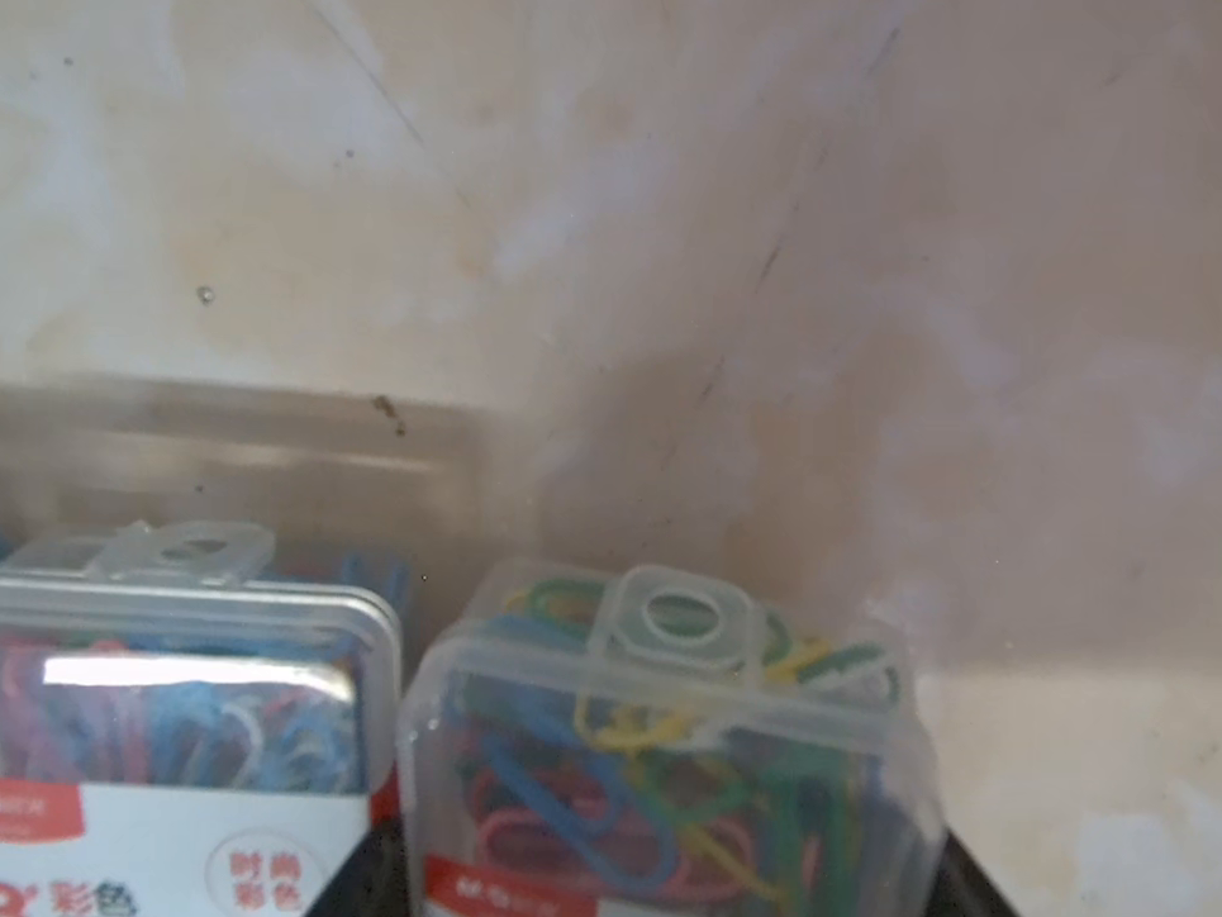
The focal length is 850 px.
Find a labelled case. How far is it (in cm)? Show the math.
Location: (664, 766)
Edges: (414, 860), (936, 864)
Size in pixels = √((936 - 414)² + (864 - 860)²) = 522 px
Real size ≈ 5.0 cm
Distance from the camera = focal length · real size / size in pixels = 850 · 5.0 / 522 = 8.1 cm
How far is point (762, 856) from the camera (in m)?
0.079
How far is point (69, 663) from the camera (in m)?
0.093
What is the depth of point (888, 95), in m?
0.094
